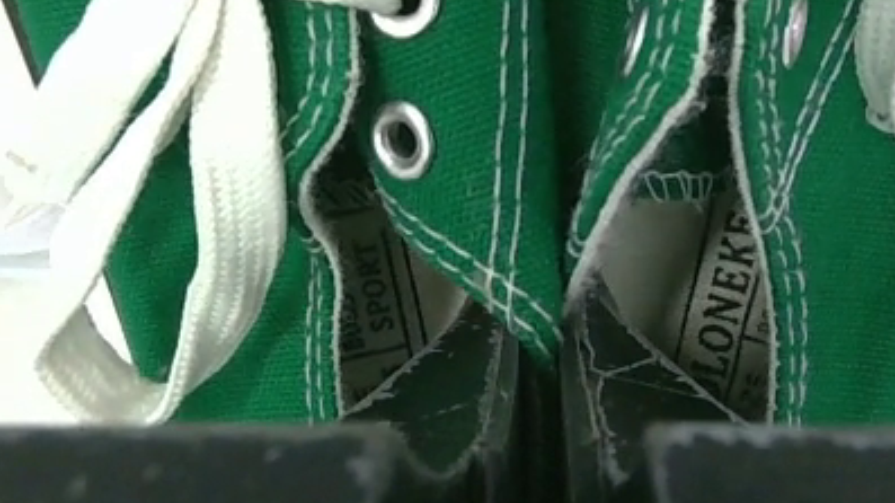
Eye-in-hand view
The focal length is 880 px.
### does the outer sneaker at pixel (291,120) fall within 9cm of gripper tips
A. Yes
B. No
A.

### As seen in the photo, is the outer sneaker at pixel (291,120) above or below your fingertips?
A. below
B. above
B.

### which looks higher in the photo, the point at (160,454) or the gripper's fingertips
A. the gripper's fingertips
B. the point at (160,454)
A.

